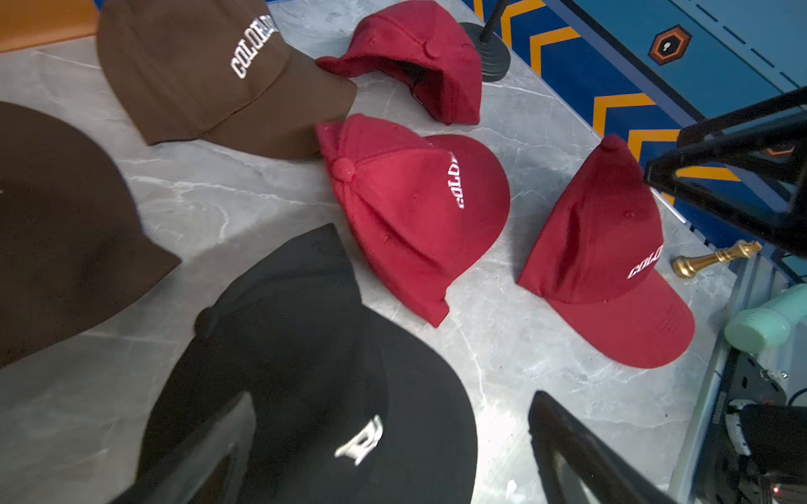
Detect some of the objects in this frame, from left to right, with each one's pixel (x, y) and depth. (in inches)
brown baseball cap: [222, 72]; 10.9 in
black baseball cap: [350, 405]; 6.5 in
red baseball cap: [418, 43]; 10.7 in
red baseball cap: [421, 211]; 8.9 in
black round stand: [495, 56]; 17.9 in
red baseball cap: [592, 260]; 11.1 in

